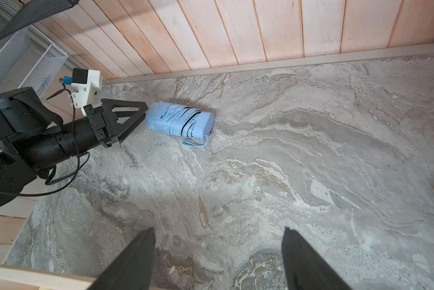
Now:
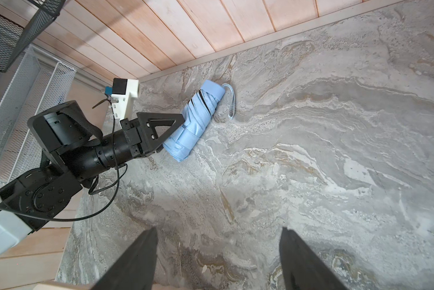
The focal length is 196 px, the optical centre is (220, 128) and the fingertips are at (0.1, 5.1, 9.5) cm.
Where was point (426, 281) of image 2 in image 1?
[364, 289]
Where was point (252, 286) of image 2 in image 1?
[217, 289]
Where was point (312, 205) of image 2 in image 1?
[281, 217]
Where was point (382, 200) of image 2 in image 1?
[338, 218]
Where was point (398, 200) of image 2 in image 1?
[350, 219]
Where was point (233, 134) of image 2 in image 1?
[218, 145]
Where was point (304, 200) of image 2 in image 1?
[274, 212]
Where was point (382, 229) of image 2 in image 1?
[335, 242]
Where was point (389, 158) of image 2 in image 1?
[347, 183]
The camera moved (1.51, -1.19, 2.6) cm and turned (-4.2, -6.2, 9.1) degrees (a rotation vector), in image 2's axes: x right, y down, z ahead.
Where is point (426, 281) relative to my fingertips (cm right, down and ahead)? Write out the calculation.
Match in image 1: (364, 289)
Lens distortion: small, but non-square pixels can throw off triangulation
Estimated depth ≈ 18.3 cm
Right of the camera ≈ 19.4 cm
Down from the camera ≈ 13.4 cm
Offset = (right, down, depth) − fingertips = (19.4, 13.4, 18.3) − (0.1, 5.1, 9.5) = (19.3, 8.3, 8.8) cm
If I closed now, would that point be between the fingertips? no
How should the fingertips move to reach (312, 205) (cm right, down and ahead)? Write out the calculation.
Match in image 1: (281, 217)
Lens distortion: small, but non-square pixels can throw off triangulation
Estimated depth ≈ 25.2 cm
Right of the camera ≈ 12.0 cm
Down from the camera ≈ 9.3 cm
Offset = (right, down, depth) − fingertips = (12.0, 9.3, 25.2) − (0.1, 5.1, 9.5) = (11.9, 4.2, 15.7) cm
If I closed now, would that point be between the fingertips? no
